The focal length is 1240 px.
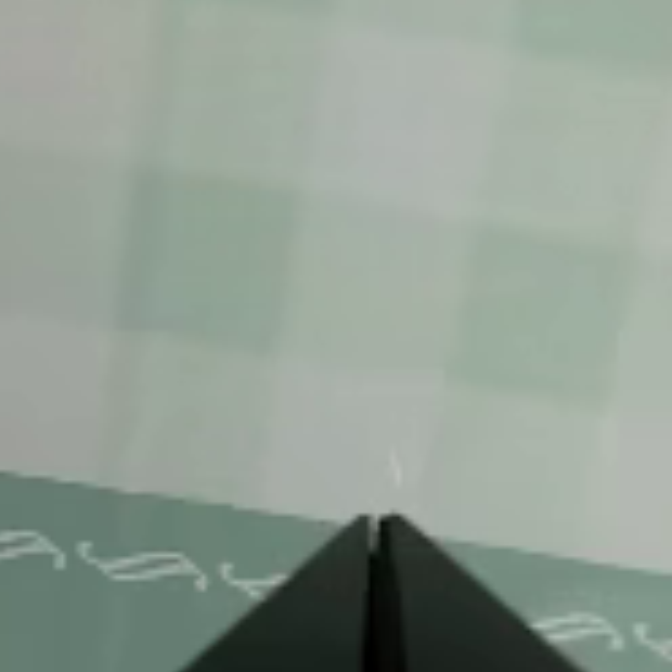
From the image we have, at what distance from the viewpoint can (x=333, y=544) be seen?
0.181 metres

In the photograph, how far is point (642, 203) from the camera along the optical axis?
29.7 centimetres

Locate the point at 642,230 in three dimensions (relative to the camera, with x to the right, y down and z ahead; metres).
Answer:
(0.074, -0.026, 0.299)

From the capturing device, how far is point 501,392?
31.0 centimetres

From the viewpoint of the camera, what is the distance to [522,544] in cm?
32.1

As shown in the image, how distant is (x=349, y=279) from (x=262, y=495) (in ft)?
0.199

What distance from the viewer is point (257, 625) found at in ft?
0.490

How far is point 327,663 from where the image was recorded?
0.139m

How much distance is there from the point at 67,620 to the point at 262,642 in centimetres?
19.5

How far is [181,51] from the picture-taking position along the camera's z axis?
28.6 cm

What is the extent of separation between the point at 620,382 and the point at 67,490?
0.141m

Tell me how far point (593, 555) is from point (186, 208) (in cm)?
13.7

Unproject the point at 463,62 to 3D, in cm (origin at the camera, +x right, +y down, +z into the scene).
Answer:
(3.0, -6.4, 28.7)

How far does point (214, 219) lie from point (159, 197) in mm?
14

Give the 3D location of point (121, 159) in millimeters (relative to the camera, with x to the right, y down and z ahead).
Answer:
(-50, -41, 292)

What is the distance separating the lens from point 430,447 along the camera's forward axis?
12.33 inches

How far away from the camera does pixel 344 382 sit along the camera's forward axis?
1.011 feet

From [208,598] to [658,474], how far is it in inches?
4.74
